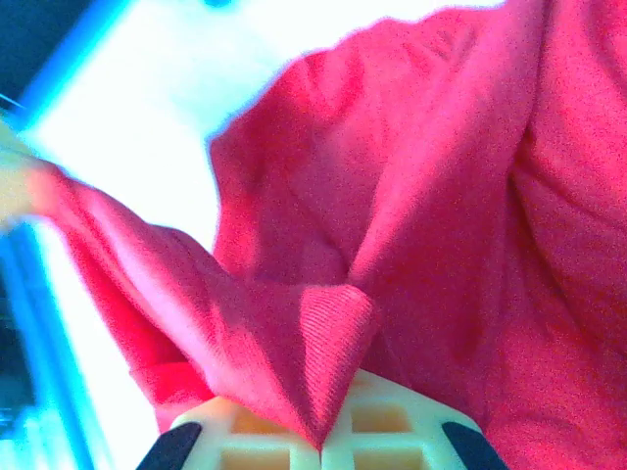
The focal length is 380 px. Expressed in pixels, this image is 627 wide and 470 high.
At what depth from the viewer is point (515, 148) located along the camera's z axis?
6.64 inches

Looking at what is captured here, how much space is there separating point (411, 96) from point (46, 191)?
0.179 m

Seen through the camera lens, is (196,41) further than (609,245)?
Yes

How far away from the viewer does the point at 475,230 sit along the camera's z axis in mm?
167

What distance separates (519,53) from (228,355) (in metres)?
0.183

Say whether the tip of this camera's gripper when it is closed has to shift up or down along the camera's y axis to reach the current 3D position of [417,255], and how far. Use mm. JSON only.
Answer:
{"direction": "up", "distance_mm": 28}

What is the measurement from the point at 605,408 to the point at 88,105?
1.713 ft

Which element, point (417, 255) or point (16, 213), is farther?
point (417, 255)

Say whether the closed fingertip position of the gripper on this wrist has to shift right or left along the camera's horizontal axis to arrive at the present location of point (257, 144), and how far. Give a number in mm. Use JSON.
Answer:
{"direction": "left", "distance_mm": 39}

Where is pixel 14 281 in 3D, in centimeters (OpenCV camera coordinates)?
(-30.8, 4.4, 38.9)

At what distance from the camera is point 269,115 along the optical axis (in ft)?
0.828

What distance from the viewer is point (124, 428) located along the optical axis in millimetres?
277

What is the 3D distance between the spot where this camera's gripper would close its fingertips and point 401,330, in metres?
0.070

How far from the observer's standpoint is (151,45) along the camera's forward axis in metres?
0.414

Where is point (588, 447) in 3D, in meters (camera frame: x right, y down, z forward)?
(0.102, 0.078, 0.142)

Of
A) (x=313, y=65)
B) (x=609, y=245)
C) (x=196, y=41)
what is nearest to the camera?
(x=609, y=245)

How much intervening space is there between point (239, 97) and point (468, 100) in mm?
213

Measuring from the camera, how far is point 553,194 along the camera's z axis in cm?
16.1

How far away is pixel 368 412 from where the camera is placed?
0.233 ft

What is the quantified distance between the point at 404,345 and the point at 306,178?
0.118 metres

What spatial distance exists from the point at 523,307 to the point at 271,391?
0.457 ft

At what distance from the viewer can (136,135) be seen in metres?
0.376

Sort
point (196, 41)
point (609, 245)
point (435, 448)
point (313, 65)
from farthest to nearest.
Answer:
1. point (196, 41)
2. point (313, 65)
3. point (609, 245)
4. point (435, 448)

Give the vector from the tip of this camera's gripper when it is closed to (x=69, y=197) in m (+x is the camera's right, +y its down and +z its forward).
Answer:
(-0.077, -0.047, 0.024)

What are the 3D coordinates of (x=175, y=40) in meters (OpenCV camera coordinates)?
(-0.144, -0.206, 0.394)

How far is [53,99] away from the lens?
1.585ft

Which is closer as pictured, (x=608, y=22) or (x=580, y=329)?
(x=580, y=329)
